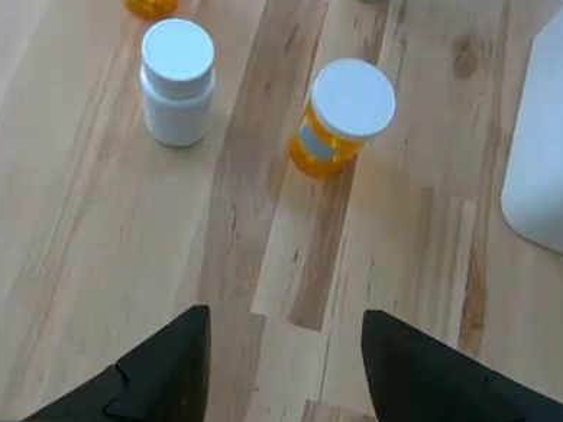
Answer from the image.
1. Could you tell me the width of the small white bottle at pixel <178, 51>? (Unit: centimetres)
3.8
2. What is the longest measurement of the small white bottle at pixel <178, 51>? (Unit: centimetres)
7.4
3. What depth would a depth sensor at the camera report for the small white bottle at pixel <178, 51>? (Unit: centimetres)
23.2
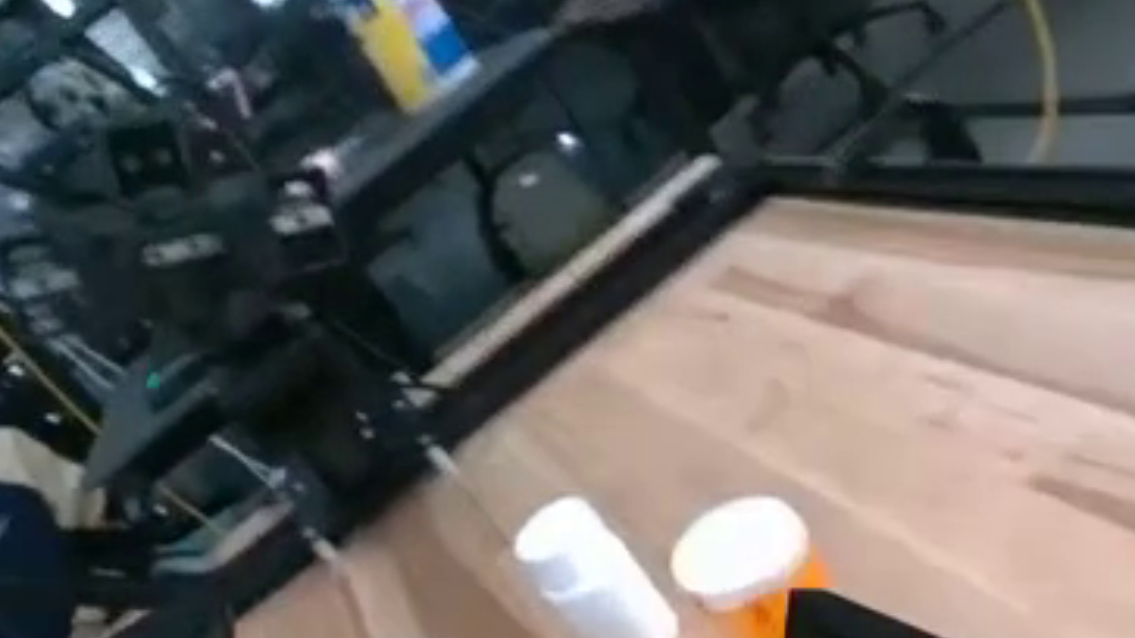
4. Could you tell me the width of the white cap at pixel <739, 555>? (Unit: centimetres)
4.6
5. What depth would a depth sensor at the camera report for the white cap at pixel <739, 555>? (Unit: centimetres)
33.7
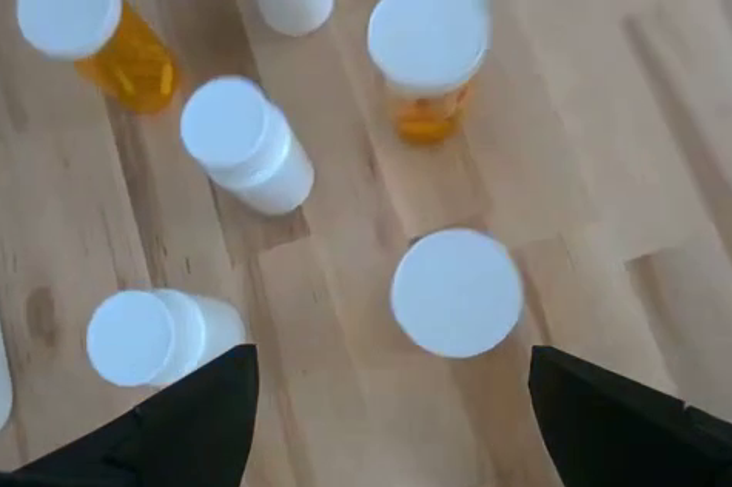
6. Could you tell me the width of the white bottle at pixel <241, 141>? (Unit: centimetres)
3.7
7. What depth would a depth sensor at the camera report for the white cap at pixel <456, 293>? (Unit: centimetres)
17.3
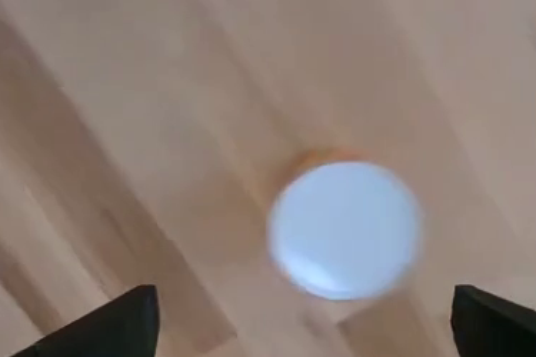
8. What depth would a depth sensor at the camera report for the white cap at pixel <343, 216>? (Unit: centimetres)
14.6
